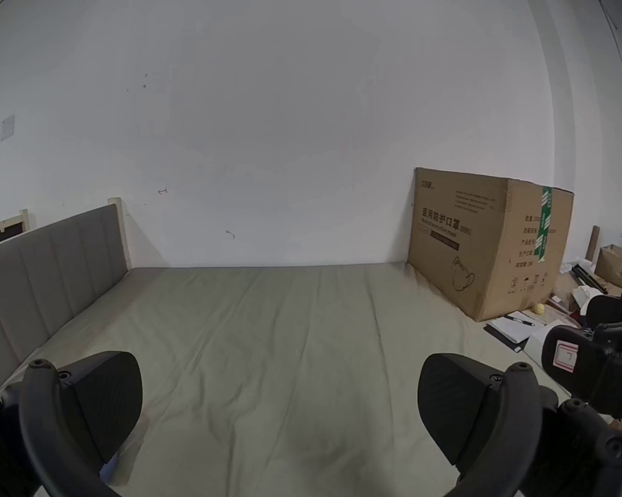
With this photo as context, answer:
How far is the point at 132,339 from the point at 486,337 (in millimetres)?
1102

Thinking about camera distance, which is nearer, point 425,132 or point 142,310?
point 142,310

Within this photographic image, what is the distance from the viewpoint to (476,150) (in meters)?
1.18

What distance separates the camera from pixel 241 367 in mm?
563

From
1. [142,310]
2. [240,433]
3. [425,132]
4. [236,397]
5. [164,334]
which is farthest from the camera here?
[425,132]

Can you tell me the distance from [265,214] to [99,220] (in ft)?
2.56

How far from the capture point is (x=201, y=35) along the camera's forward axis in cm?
80.9

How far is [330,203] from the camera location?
3.831 feet

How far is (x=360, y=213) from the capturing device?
120.4 cm

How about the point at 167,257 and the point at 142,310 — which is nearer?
the point at 142,310

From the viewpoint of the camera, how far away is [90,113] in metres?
0.82

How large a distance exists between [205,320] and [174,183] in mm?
690

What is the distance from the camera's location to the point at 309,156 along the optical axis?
1.08m

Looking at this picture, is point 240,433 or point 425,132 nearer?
point 240,433

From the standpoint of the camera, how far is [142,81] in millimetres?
832

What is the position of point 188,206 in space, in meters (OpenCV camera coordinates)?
(-0.579, -0.196, 1.078)

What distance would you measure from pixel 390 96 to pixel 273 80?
56.3 cm

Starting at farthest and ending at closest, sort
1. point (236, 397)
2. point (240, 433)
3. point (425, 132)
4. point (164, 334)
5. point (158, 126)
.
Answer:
point (425, 132) → point (158, 126) → point (164, 334) → point (236, 397) → point (240, 433)

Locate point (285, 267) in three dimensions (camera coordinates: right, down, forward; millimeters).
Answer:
(-122, 93, 1191)

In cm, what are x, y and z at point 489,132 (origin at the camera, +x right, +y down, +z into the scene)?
(109.4, -66.1, 115.3)

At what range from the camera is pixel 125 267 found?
1029 millimetres

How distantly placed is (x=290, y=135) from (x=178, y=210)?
2.100 feet

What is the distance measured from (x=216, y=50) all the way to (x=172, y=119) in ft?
1.29
